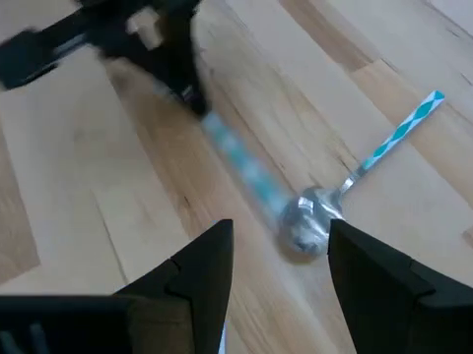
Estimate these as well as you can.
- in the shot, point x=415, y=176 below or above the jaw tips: above
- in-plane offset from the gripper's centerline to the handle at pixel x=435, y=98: right: 128 mm, up: 27 mm
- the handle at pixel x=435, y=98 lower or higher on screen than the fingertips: higher
